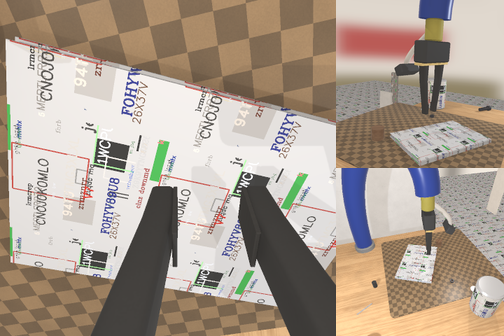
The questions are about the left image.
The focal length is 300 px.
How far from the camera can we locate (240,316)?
0.766ft

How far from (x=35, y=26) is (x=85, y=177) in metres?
0.074

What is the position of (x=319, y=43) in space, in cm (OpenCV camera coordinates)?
(7.0, -5.7, 13.4)

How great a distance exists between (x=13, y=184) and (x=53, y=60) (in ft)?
0.240

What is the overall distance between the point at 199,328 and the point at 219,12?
0.230 m

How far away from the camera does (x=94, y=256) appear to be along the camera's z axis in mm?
190

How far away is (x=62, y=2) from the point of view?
5.06 inches

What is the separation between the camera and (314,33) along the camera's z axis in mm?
132

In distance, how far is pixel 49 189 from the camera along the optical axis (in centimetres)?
16.5

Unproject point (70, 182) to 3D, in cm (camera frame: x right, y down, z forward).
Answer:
(-5.3, 0.8, 16.2)

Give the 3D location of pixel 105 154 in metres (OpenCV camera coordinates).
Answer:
(-0.032, -0.007, 0.154)

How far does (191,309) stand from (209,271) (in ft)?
0.182

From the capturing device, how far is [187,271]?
0.196m

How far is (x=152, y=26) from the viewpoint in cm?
13.2

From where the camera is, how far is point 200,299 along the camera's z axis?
0.224m

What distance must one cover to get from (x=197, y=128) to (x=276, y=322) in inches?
7.32

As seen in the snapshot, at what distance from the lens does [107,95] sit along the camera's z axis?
0.138 metres
